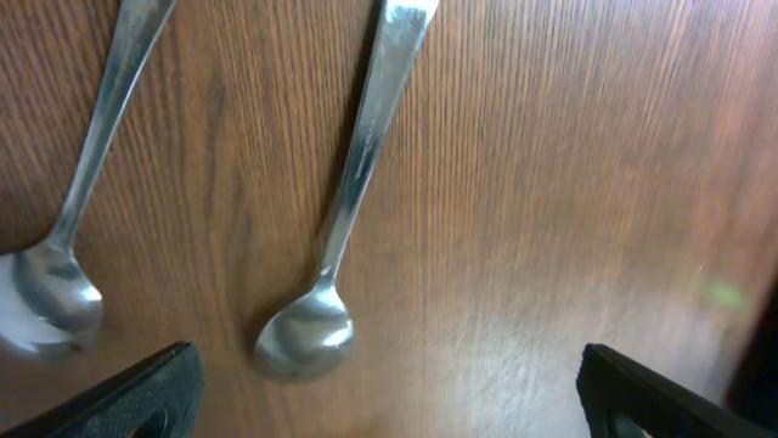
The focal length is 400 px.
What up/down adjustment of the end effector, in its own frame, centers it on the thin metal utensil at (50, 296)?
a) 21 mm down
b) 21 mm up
a
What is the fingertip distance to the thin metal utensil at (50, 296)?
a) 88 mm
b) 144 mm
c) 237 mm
b
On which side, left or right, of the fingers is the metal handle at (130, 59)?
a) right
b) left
b
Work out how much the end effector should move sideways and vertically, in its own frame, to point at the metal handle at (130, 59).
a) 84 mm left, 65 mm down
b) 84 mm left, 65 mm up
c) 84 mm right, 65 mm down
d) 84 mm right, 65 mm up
b
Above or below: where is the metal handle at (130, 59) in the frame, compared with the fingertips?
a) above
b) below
a
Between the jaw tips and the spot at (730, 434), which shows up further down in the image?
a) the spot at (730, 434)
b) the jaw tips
a
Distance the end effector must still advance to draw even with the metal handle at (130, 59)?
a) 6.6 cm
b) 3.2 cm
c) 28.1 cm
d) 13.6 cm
a
